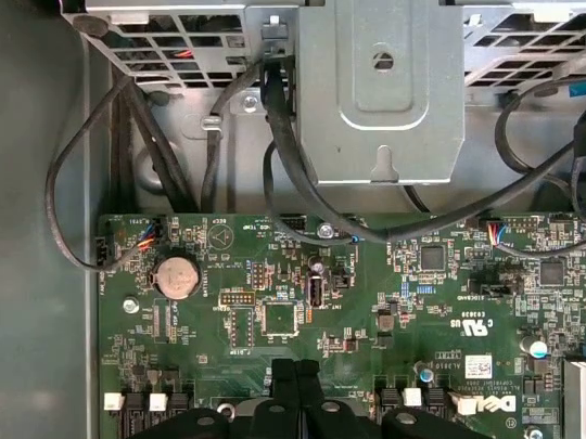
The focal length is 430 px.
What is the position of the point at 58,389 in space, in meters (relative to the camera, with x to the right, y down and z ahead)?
(-0.097, 0.070, 0.173)

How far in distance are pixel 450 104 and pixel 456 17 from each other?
26mm

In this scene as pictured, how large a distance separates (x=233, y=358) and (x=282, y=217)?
7.2cm

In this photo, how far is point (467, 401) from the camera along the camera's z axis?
0.192 metres

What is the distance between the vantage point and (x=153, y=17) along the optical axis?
134 millimetres

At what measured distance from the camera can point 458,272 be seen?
0.696ft

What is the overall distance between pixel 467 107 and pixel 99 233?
0.197 meters

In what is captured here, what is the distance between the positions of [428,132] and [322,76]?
0.115 feet

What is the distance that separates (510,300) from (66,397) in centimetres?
20.8

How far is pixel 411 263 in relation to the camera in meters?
0.211

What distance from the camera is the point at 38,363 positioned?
159mm

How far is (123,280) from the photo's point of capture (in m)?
0.206

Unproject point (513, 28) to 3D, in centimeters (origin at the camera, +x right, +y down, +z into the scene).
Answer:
(7.5, -6.5, 14.8)

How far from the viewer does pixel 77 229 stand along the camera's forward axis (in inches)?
7.42

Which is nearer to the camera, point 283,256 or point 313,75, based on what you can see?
point 313,75

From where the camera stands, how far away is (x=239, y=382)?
0.208 m

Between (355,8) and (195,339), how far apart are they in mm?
159

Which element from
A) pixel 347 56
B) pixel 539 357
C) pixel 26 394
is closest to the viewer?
pixel 347 56

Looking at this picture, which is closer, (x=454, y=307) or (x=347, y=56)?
(x=347, y=56)

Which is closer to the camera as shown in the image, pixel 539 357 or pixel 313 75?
pixel 313 75

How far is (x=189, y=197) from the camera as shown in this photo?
8.54 inches

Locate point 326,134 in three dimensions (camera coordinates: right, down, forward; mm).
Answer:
(10, -25, 126)

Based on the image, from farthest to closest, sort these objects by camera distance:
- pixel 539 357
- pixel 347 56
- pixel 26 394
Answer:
pixel 539 357 → pixel 26 394 → pixel 347 56
